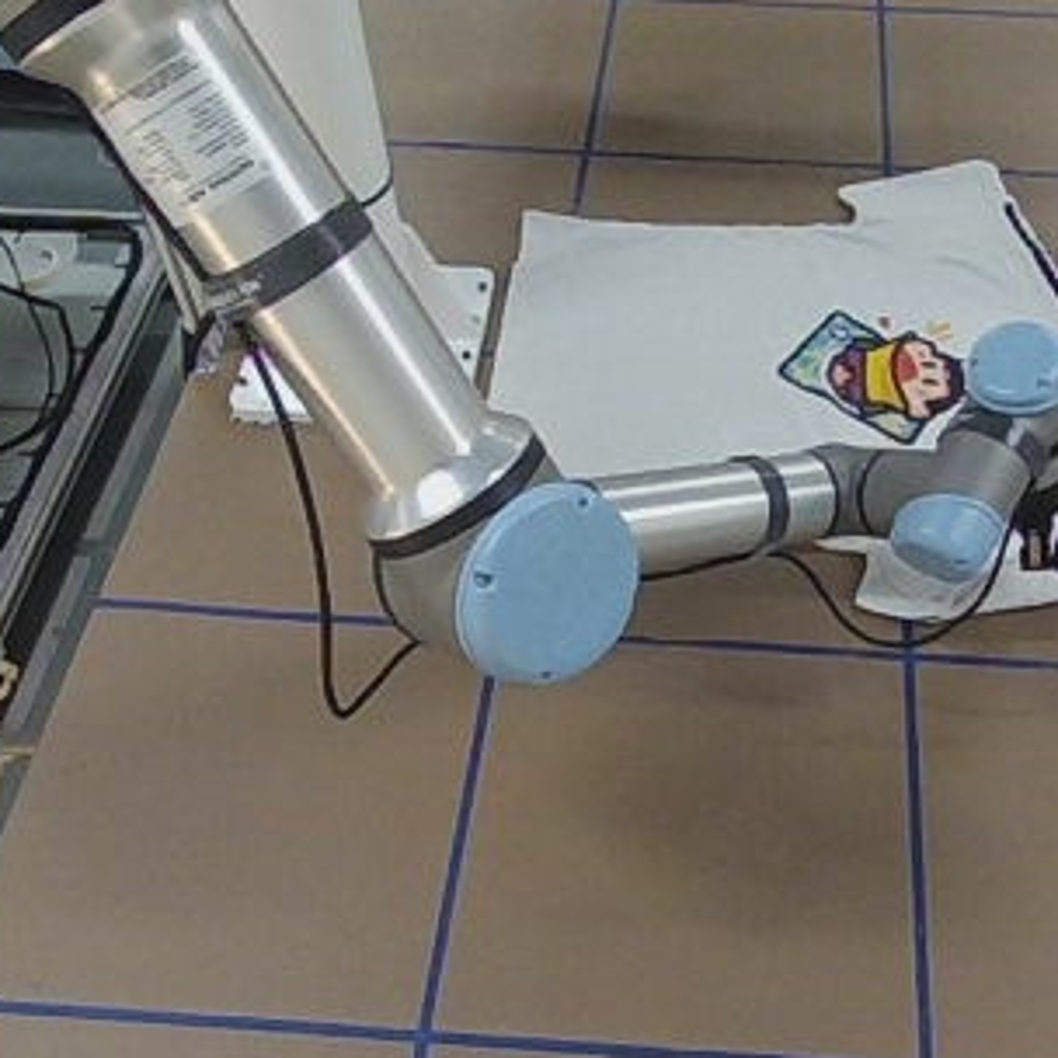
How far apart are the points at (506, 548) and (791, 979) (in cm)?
52.1
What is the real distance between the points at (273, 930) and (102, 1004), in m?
0.141
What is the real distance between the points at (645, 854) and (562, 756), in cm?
12.7
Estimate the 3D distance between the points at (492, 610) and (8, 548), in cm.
192.3
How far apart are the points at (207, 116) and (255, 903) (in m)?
0.684
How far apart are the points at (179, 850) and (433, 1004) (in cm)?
27.4
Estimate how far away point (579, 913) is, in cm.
108.4
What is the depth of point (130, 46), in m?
0.576
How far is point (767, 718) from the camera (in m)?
1.200
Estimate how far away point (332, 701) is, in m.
1.195
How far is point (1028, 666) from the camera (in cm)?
123.1
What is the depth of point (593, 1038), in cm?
102.3
